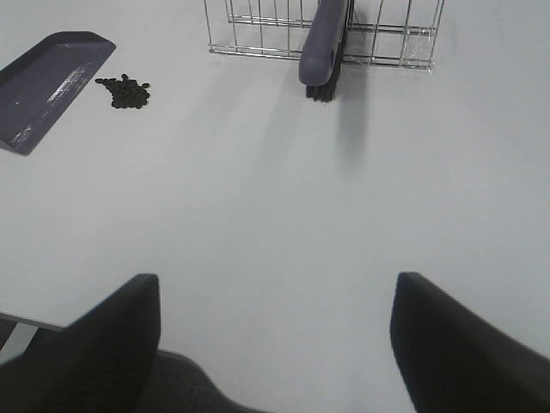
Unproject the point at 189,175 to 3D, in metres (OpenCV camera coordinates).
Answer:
(-0.091, -0.017, 0.456)

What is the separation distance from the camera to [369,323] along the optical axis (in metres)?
0.351

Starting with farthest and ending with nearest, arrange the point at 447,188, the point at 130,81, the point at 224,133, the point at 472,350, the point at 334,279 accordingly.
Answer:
1. the point at 130,81
2. the point at 224,133
3. the point at 447,188
4. the point at 334,279
5. the point at 472,350

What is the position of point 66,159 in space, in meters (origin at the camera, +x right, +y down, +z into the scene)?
(-0.229, -0.035, 0.477)

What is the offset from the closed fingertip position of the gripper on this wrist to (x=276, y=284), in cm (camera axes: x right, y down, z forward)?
(0.1, 5.0, 25.5)

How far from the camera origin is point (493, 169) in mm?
446

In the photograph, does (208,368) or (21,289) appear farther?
(21,289)

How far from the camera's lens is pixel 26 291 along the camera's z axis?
0.381 m

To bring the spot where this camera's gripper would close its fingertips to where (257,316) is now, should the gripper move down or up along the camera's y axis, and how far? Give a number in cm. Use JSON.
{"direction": "down", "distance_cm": 7.2}

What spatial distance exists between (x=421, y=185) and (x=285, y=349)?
0.703 ft

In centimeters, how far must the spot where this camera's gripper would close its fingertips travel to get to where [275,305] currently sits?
25.2

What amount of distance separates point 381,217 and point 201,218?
17.5 centimetres

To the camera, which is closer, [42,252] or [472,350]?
[472,350]

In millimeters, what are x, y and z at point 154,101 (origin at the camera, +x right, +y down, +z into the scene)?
(-149, -111, 532)

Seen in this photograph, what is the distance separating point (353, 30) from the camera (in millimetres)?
614

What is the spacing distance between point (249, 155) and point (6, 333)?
0.275 m

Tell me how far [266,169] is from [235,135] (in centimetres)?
6.3

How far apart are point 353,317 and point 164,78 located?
15.12 inches

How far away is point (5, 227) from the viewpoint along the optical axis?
424mm

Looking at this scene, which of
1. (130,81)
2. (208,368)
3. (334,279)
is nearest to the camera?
(208,368)

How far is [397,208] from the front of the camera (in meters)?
0.420

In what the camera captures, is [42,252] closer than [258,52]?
Yes

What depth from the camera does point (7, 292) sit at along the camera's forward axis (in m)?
0.381

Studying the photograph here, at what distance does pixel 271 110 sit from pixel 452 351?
1.473 feet

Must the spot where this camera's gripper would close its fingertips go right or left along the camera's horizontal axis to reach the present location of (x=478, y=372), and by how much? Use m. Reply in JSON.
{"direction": "right", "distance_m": 0.036}

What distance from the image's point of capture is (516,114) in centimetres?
49.4

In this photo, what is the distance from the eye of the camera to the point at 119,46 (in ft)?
1.988
